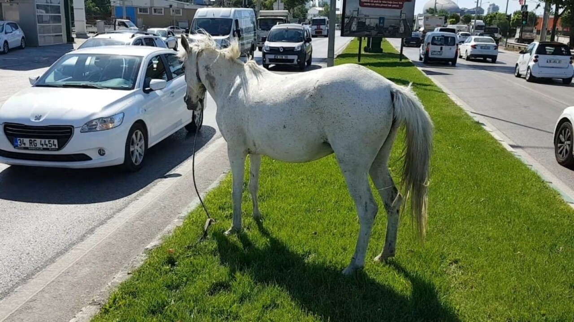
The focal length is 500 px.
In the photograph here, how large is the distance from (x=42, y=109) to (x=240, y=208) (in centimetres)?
365

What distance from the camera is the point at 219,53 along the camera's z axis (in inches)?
204

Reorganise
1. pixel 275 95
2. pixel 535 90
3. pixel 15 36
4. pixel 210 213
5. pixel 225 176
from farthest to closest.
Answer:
pixel 15 36 > pixel 535 90 > pixel 225 176 > pixel 210 213 > pixel 275 95

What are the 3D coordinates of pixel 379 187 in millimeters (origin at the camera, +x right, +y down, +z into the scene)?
(855, 250, 4645)

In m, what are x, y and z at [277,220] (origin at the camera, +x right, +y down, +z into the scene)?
(-0.10, 0.65, 5.47)

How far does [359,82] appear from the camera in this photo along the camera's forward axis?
408cm

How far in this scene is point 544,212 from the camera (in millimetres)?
5855

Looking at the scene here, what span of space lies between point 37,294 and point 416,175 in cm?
332

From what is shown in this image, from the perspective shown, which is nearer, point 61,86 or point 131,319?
point 131,319

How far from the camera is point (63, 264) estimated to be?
4.74 metres

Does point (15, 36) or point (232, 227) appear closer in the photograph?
point (232, 227)

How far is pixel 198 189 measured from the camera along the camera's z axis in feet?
23.3

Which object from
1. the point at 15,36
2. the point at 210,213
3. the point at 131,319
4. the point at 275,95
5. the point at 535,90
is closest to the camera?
the point at 131,319

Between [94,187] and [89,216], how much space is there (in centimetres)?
113

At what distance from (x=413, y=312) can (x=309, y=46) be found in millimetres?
23387

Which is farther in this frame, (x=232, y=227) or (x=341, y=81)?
(x=232, y=227)

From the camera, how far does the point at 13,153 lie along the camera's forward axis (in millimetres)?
6953

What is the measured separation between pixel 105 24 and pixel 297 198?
61.6m

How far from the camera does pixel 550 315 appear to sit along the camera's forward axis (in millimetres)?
3691

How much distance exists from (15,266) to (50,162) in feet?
8.21

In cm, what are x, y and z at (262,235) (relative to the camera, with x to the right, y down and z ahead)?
(-25, 76, 507)

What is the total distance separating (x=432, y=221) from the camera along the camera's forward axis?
5.52m

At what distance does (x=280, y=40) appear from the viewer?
25.4 meters
